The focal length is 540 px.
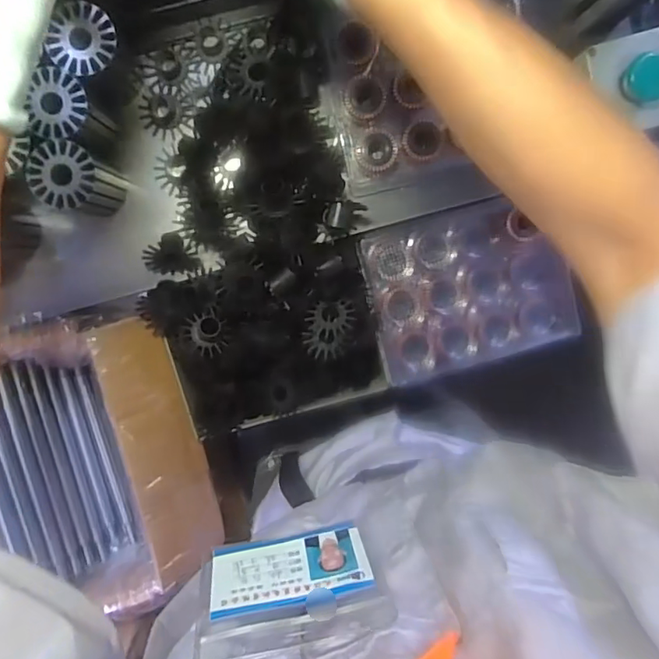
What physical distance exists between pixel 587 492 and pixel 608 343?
7.8 centimetres

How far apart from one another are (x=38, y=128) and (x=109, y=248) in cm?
12.3

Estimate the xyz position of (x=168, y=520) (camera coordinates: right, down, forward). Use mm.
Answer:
(-162, 193, 546)

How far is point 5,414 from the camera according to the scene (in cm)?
55.2

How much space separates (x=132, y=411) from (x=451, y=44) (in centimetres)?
42.1

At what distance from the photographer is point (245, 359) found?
1.776ft

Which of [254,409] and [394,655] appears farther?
[254,409]

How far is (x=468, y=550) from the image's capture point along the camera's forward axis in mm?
287

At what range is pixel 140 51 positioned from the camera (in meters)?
0.49

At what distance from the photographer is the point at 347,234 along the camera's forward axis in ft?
1.72

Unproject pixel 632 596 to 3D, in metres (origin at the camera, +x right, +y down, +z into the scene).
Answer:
(0.126, 0.110, 0.224)

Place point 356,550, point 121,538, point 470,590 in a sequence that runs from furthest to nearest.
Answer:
point 121,538 > point 356,550 > point 470,590

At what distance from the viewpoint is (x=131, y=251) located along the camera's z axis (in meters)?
0.51

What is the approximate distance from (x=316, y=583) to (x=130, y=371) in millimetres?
311

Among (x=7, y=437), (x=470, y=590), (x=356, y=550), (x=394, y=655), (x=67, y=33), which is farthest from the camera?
(x=7, y=437)

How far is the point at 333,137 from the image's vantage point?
0.49 metres

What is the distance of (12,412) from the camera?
56.1 centimetres

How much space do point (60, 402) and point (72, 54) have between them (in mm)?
363

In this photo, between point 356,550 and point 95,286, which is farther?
point 95,286

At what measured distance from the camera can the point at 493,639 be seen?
0.24m

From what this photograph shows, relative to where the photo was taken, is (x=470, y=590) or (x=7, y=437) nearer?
(x=470, y=590)

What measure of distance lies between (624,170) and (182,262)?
366mm

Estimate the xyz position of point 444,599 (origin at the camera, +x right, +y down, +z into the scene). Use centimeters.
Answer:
(5.8, 13.7, 27.5)
